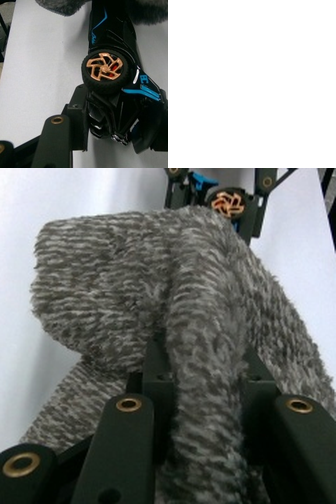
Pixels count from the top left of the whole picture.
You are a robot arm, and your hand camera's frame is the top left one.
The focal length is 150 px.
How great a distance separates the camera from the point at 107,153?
112 millimetres

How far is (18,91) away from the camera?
6.03 inches

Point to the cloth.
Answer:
[161, 9]

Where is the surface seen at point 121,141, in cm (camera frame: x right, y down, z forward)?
(1.9, 3.0, 7.7)

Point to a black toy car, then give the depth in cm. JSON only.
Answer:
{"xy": [115, 70], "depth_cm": 7.4}

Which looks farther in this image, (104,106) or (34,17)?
(34,17)

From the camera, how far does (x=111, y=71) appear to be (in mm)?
73

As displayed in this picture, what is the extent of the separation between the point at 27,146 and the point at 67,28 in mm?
157

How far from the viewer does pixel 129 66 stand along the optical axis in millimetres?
77

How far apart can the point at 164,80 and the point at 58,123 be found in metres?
0.11

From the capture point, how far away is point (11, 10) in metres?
1.47

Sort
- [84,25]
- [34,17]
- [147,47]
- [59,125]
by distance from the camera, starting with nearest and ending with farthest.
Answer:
[59,125], [147,47], [84,25], [34,17]

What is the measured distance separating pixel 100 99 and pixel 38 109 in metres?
0.08

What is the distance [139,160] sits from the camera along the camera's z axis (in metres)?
0.10

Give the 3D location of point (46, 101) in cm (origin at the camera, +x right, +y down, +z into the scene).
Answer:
(-3.3, 1.6, 14.2)

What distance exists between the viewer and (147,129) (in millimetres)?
72

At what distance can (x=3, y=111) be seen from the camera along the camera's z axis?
5.68 inches

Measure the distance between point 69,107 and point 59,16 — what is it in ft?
0.56

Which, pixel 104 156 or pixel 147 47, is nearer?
pixel 104 156
